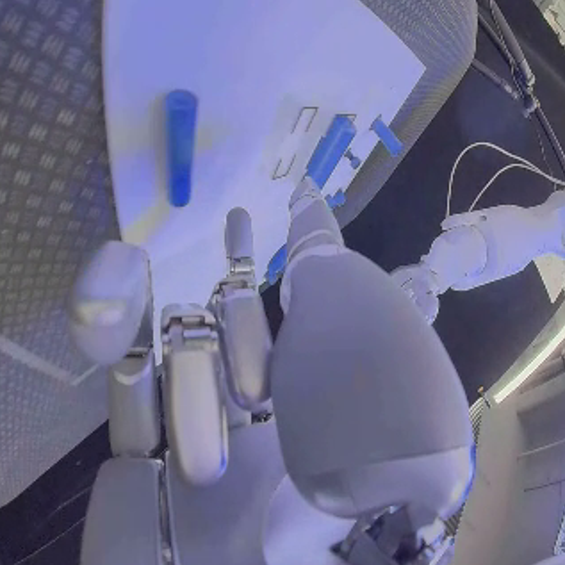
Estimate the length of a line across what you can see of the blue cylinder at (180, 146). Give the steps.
Actual size ≈ 4.8 cm
Opposite edges: (180, 91), (180, 205)
Size in the image = 205 - 91 = 114 px
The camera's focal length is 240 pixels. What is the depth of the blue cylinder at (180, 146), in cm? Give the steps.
Depth = focal length × actual size / size in the image = 240 × 4.8 / 114 = 10.1 cm
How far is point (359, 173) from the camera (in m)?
0.431
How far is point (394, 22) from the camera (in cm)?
15.0
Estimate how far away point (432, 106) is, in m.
0.457
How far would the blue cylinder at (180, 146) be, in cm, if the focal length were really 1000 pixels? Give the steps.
Depth = focal length × actual size / size in the image = 1000 × 4.8 / 114 = 42.1 cm
